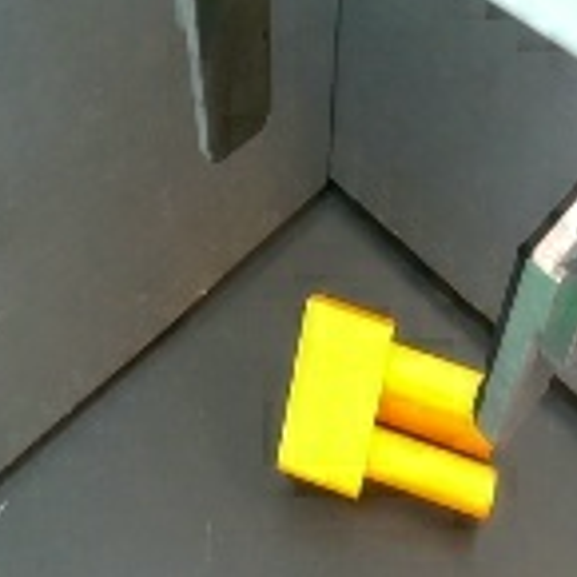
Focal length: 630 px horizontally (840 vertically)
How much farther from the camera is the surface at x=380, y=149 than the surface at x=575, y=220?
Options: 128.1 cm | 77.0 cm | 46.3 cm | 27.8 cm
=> 27.8 cm
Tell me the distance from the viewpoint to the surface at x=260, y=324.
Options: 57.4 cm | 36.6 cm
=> 36.6 cm
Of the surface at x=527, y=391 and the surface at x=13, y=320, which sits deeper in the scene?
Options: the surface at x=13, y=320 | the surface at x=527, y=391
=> the surface at x=13, y=320
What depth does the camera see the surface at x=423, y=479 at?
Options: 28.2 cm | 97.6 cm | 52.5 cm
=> 28.2 cm
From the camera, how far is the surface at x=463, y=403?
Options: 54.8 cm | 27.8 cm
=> 27.8 cm
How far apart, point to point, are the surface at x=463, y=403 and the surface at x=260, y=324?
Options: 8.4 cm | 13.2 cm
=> 13.2 cm
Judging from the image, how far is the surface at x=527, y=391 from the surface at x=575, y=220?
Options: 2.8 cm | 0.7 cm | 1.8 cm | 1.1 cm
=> 2.8 cm
